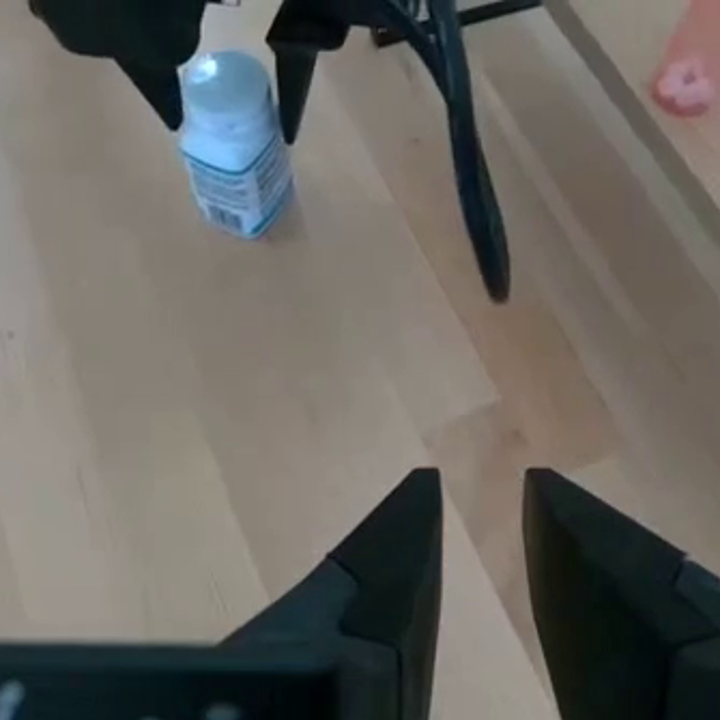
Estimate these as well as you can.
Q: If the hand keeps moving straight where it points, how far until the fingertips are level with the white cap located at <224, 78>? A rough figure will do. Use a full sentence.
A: The remaining forward travel before the fingers are even with the white cap located at <224, 78> is 24 cm.
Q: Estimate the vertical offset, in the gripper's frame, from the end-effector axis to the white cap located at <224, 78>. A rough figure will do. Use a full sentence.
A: For the arm to point straight at the white cap located at <224, 78>, its up/down shift in the end effector's frame is 7 cm up.
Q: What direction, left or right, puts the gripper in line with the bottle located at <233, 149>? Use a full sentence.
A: From the hand's current position, the bottle located at <233, 149> is to the left.
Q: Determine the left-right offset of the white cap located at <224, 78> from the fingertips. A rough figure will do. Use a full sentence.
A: The off-center distance of the white cap located at <224, 78> from the gripper centerline is 9 cm left.
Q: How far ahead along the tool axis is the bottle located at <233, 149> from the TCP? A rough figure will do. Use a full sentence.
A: Along where the gripper points, the separation between its tips and the bottle located at <233, 149> is 24 cm.
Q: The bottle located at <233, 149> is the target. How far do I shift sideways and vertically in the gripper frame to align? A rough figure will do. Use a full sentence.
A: To line the gripper up with the bottle located at <233, 149> in its own frame, it should move 9 cm left and 4 cm up.
